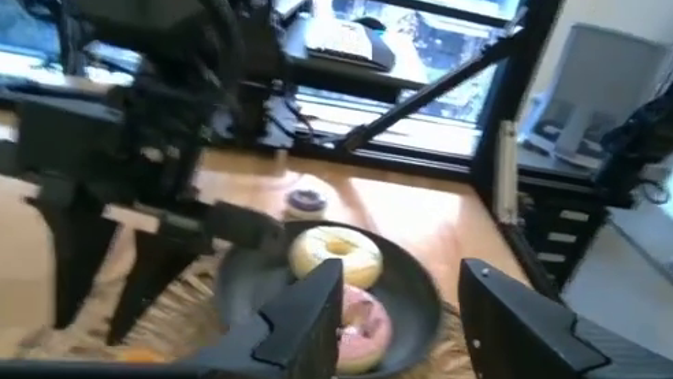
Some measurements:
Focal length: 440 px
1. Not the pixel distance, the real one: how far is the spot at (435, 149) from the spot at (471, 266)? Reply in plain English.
Close to 662mm.
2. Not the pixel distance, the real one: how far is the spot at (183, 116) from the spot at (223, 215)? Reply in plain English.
Close to 59mm.
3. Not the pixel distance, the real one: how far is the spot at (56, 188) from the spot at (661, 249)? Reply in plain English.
Close to 3117mm.
